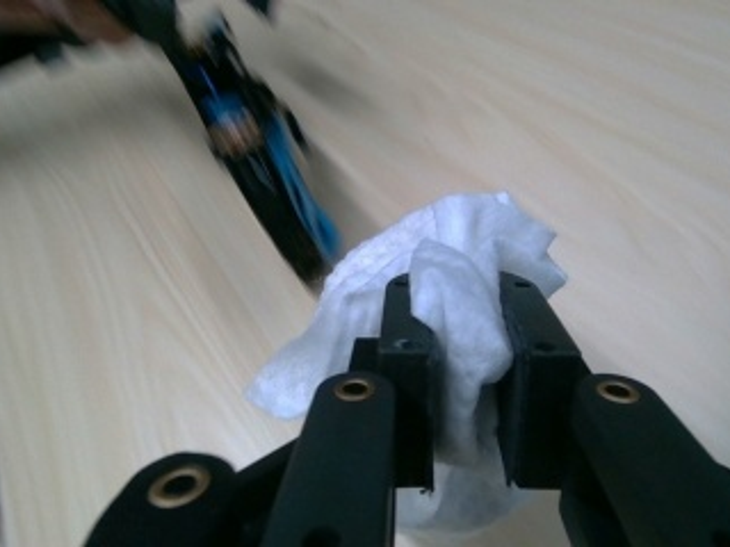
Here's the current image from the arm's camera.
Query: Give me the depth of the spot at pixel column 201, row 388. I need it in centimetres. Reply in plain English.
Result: Around 19cm.
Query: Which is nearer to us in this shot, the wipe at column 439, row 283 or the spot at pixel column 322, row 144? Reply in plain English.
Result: The wipe at column 439, row 283, I think.
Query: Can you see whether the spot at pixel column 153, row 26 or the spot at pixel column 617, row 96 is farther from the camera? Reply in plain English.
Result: The more distant is the spot at pixel column 617, row 96.
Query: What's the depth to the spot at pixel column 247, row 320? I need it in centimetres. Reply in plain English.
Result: 21cm.
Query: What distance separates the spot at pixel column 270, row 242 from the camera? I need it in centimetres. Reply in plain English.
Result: The camera is 23cm from the spot at pixel column 270, row 242.
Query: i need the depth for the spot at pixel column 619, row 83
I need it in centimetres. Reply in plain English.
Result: Its depth is about 24cm.
